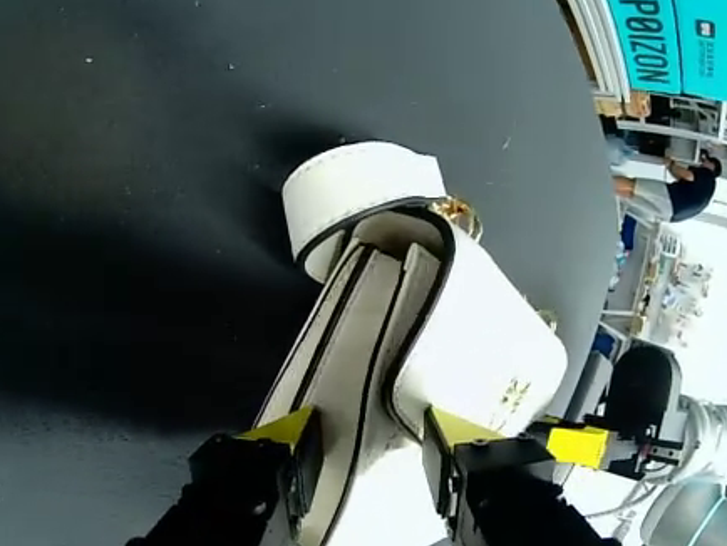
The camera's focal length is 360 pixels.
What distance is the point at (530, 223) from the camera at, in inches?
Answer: 9.2 in
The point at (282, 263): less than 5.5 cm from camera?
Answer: nope
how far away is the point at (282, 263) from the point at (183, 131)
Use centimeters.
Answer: 5.1 cm
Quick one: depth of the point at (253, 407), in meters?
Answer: 0.113 m
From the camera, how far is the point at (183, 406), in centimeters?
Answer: 9.5 cm
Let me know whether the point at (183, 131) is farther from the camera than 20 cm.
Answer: nope
